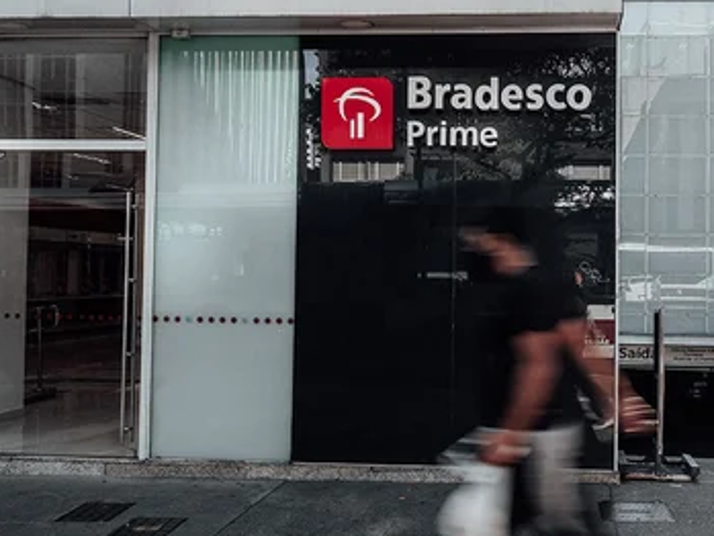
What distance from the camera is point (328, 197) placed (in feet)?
24.5

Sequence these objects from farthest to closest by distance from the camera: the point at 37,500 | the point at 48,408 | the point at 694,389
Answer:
the point at 694,389 > the point at 48,408 > the point at 37,500

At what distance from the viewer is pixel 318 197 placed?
7482 millimetres

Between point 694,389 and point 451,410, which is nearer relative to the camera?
point 451,410

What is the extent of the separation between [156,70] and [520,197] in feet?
10.1

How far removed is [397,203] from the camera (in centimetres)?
731

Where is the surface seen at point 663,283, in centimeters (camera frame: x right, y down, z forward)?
(604, 31, 1830)

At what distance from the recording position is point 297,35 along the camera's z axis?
7609 mm

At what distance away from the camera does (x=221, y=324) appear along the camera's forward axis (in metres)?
7.73

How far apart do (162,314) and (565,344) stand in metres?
4.73

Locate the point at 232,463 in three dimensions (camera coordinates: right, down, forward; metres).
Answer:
(-0.93, 1.50, 7.62)

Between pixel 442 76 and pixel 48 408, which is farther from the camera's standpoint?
pixel 48 408

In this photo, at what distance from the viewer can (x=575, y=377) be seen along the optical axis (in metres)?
3.75

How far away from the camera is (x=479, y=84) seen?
23.7 feet

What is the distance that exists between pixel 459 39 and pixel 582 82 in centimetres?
100

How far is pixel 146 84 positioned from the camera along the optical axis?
7981mm

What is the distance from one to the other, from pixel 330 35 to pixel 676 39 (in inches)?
497

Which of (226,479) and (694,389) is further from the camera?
(694,389)

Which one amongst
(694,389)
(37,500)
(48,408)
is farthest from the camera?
(694,389)

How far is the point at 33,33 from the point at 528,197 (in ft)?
13.8

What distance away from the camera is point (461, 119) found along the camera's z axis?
23.7 feet

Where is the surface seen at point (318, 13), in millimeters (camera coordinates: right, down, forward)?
(-274, -1883, 7147)

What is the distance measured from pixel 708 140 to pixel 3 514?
1510 cm
